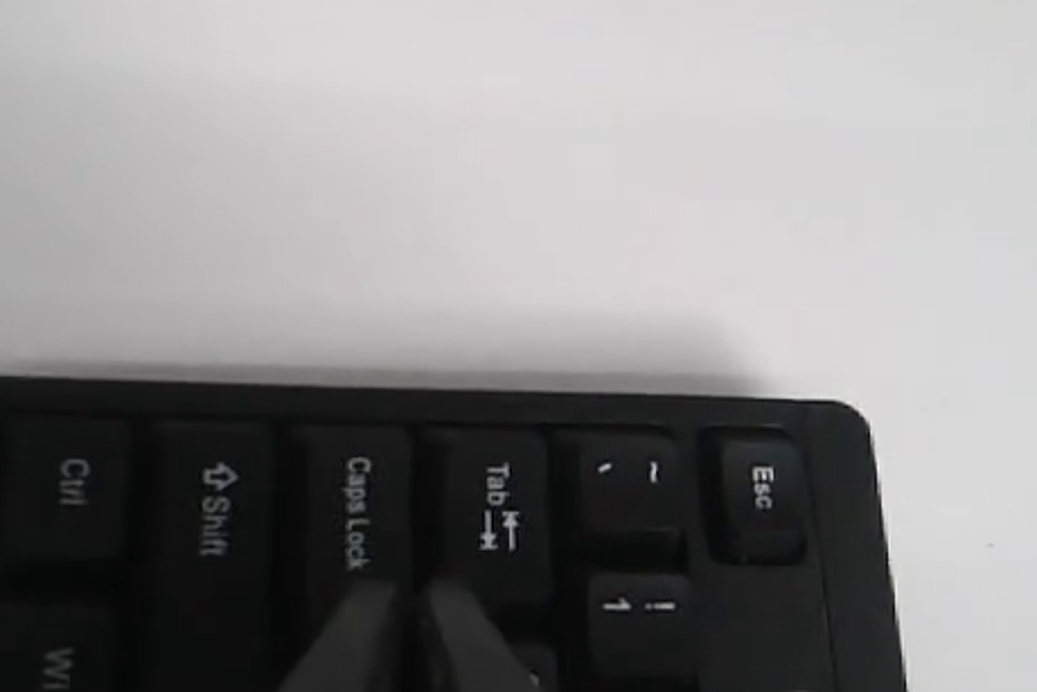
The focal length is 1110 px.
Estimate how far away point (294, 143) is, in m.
0.189
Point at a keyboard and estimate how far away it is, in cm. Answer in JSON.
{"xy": [102, 564], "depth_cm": 14.4}
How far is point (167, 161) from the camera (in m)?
0.184
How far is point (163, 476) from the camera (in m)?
0.148
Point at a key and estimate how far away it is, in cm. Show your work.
Location: (66, 465)
Edges: (60, 418), (60, 562)
Size in the image = 562 - 418 = 144 px
Physical size ≈ 2.0 cm
Depth = focal length × physical size / size in the image = 1110 × 2.0 / 144 = 15.4 cm
